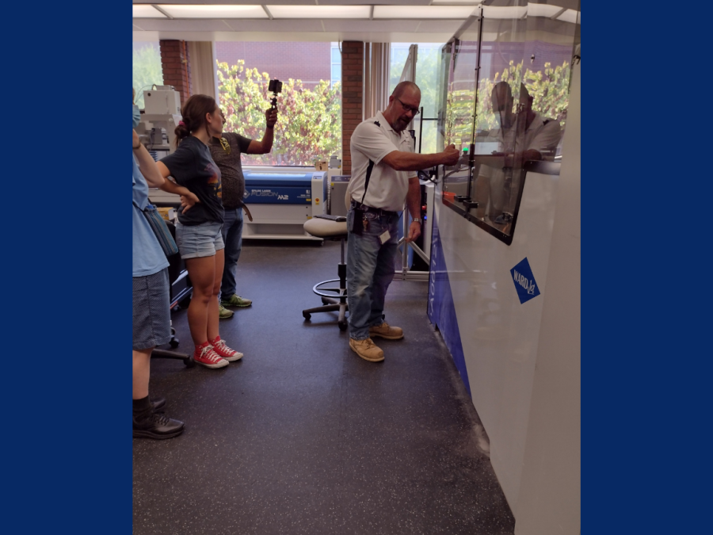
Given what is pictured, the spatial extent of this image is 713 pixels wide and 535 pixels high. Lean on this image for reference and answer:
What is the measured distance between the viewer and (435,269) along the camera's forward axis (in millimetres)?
2889

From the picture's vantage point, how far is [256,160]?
22.2ft

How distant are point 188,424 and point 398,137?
172cm

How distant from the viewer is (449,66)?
2.60 meters

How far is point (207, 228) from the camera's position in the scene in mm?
2234

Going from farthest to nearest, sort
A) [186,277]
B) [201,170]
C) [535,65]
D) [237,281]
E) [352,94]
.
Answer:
[352,94] > [237,281] > [186,277] > [201,170] > [535,65]

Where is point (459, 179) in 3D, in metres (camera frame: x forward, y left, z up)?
(2.26, -0.51, 0.43)

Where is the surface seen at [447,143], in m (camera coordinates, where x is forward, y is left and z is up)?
(2.72, -0.54, 0.74)

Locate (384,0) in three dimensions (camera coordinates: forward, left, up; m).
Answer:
(4.18, -0.26, 2.43)

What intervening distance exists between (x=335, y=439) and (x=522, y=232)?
3.66ft

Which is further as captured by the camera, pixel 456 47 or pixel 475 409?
pixel 456 47

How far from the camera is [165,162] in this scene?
2068mm

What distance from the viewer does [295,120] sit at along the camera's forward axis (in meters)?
6.68

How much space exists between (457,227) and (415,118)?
164cm

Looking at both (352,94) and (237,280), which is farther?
(352,94)

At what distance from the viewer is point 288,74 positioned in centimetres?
680

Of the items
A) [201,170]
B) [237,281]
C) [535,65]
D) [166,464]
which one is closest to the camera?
[535,65]

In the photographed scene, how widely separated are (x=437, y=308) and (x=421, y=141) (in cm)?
131

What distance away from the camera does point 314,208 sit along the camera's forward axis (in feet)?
17.0

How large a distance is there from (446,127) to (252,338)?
176 cm

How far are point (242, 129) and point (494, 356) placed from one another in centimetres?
588

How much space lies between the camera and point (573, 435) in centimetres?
90
